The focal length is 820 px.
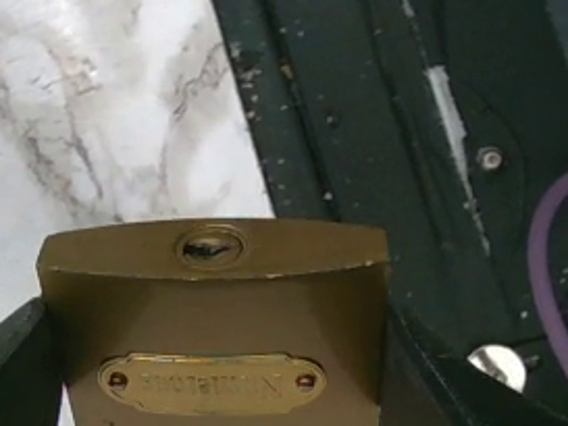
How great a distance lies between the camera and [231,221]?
0.445 feet

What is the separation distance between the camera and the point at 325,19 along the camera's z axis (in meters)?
0.387

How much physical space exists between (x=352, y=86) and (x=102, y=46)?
120mm

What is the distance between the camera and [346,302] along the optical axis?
12.9 centimetres

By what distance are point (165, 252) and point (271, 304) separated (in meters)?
0.019

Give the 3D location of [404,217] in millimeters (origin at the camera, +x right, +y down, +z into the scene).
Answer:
(56, 2, 385)

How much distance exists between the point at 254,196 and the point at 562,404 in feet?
0.565

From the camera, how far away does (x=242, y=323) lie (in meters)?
0.128

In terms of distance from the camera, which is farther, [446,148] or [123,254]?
[446,148]

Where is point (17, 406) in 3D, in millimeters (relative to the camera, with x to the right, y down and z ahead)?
(-36, 26, 109)

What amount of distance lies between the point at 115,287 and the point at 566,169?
0.990ft

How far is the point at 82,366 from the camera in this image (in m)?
0.136

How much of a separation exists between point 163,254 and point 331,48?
274 millimetres

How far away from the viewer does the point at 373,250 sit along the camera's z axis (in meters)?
0.129

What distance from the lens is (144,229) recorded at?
13.5cm

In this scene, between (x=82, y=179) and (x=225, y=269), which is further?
(x=82, y=179)

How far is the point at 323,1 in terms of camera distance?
0.388 m

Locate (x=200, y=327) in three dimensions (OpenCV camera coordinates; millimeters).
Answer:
(-13, 18, 129)

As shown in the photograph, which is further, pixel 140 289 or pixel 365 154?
pixel 365 154

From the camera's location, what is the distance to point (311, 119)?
0.387m

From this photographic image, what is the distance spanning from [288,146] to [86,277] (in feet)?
0.879
